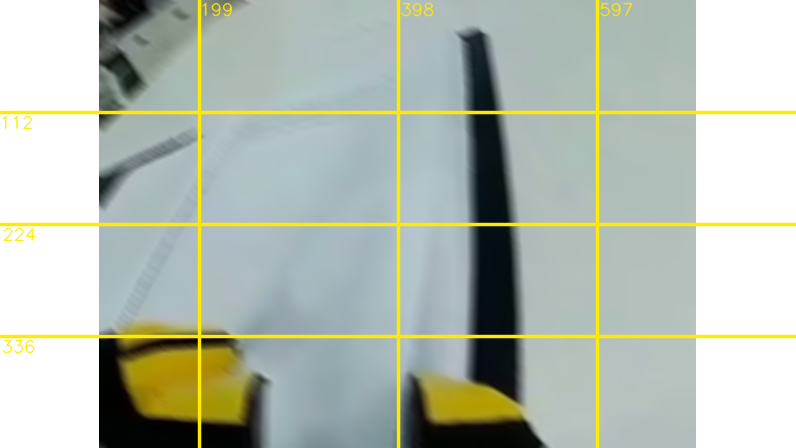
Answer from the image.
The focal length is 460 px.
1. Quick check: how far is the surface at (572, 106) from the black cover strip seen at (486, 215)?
8.0 cm
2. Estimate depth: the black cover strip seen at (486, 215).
18.8 cm
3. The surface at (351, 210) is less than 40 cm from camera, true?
Yes
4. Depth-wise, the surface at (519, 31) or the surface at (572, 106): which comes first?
The surface at (572, 106)
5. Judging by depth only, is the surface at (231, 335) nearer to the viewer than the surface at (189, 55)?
Yes
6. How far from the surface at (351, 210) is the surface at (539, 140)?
9.4 cm
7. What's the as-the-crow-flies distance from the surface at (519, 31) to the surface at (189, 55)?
72.6 cm
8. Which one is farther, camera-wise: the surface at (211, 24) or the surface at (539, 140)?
The surface at (211, 24)
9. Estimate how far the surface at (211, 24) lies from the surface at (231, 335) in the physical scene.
102.4 cm
